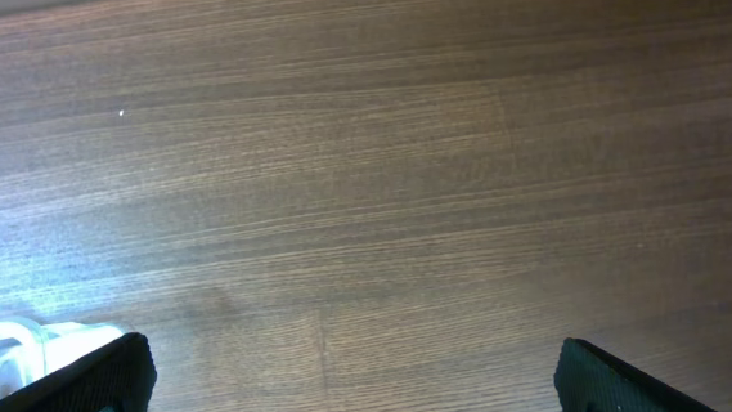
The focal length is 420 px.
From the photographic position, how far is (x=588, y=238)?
316mm

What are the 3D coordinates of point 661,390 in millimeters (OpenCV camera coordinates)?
(49, 30, 70)

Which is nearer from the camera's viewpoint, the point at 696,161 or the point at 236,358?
the point at 236,358

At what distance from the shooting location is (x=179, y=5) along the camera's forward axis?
34.1 centimetres

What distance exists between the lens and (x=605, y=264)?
31.3 centimetres

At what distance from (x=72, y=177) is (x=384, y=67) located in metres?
0.259

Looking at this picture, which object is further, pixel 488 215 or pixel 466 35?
pixel 466 35

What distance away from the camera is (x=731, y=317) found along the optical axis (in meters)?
0.308

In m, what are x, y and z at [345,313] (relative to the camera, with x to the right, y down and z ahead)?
(-0.015, 0.078, 0.302)

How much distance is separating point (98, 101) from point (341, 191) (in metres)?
0.209

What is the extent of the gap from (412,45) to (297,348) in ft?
0.824

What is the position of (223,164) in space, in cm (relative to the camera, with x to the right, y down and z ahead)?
(-11.0, -3.2, 31.9)

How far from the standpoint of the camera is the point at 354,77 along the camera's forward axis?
1.095 ft

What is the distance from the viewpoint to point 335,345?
0.977 feet

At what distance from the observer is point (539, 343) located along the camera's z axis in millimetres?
301

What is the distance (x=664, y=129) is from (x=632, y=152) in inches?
1.33

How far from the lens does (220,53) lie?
335 millimetres

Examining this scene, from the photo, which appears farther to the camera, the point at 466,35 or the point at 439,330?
the point at 466,35

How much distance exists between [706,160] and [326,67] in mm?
307

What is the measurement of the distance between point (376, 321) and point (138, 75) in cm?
27.0

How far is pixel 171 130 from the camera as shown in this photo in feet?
1.058
